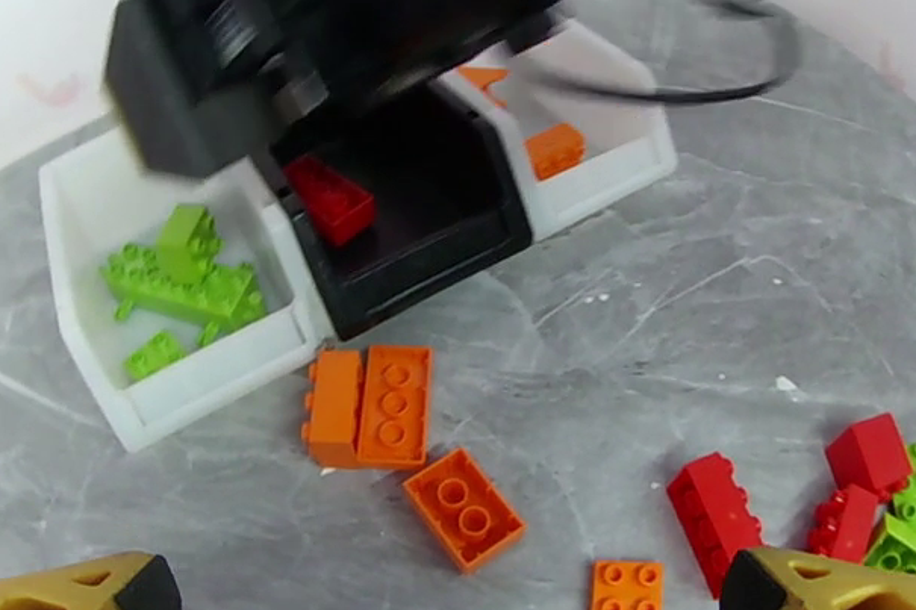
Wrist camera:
Compared to the orange brick at (556, 149), does the red brick at (330, 200) lie to the left or the right in this wrist-camera image?
Options: right | left
=> left
Which way along the left-right axis of the frame is the black tray at (433, 242) from the hand?
Options: right | left
=> left
In the image, is the orange brick at (556, 149) up or down from the black tray at (433, 242)?
Options: down | up
=> up
